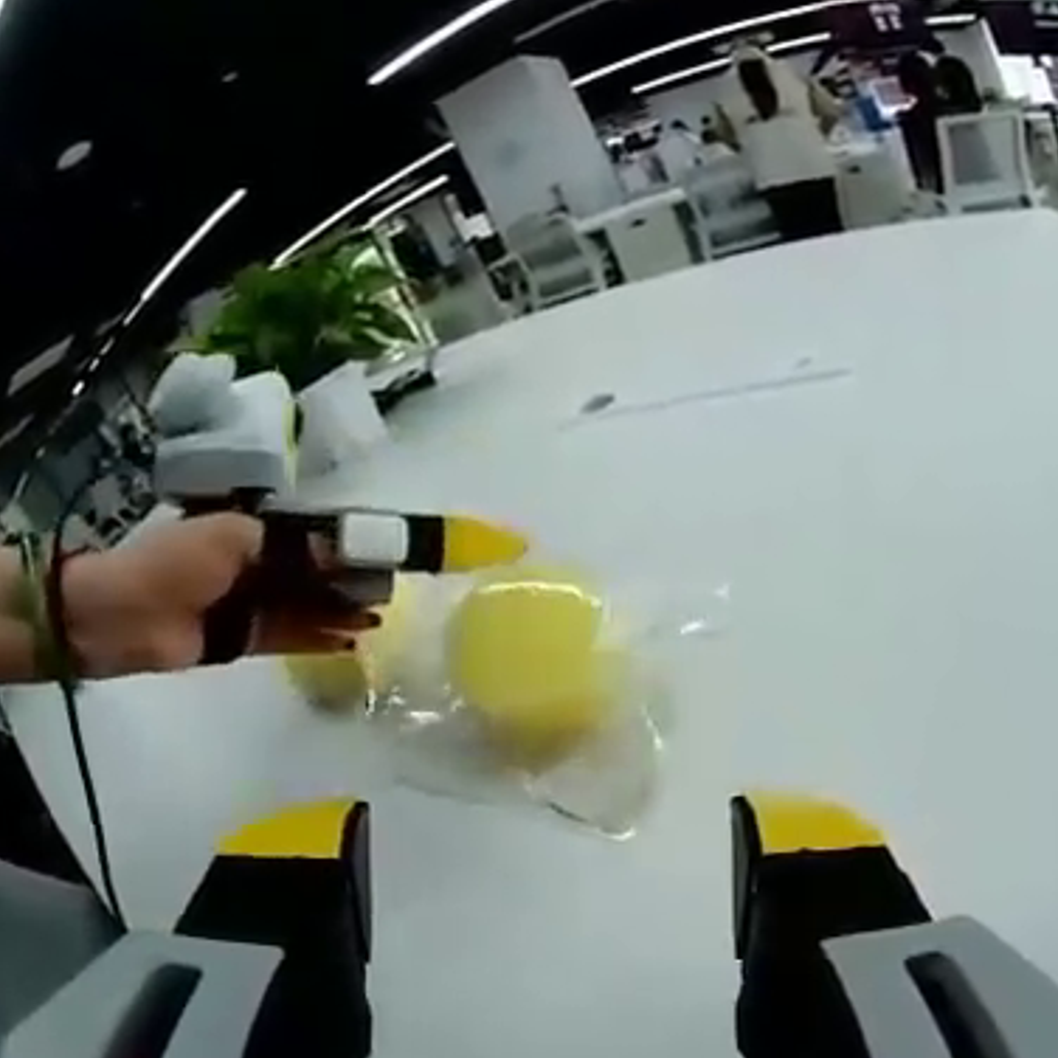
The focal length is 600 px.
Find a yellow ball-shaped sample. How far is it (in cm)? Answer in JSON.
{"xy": [530, 654], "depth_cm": 24.7}
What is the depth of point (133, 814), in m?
0.348
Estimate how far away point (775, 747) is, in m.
0.215
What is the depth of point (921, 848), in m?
0.152
